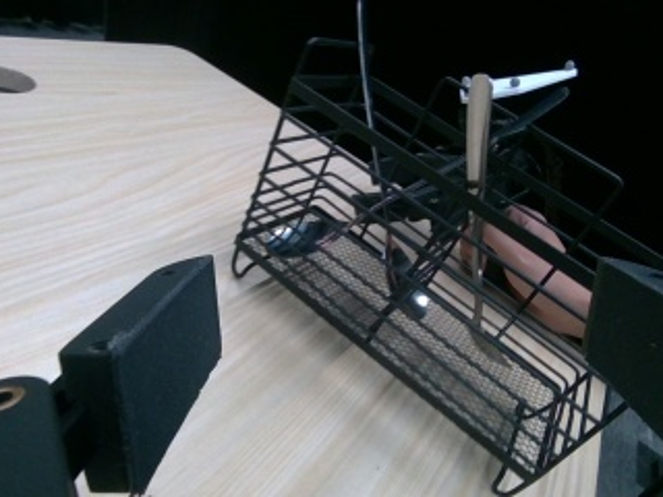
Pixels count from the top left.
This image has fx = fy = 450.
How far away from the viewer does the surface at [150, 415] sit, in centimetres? 7.1 cm.
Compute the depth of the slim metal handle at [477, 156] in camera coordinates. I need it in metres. 0.168 m.
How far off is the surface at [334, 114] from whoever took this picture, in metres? 0.203 m.
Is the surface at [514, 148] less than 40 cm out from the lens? Yes.
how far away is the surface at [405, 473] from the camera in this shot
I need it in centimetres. 21.9 cm.
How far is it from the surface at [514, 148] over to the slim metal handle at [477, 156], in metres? 0.153 m.
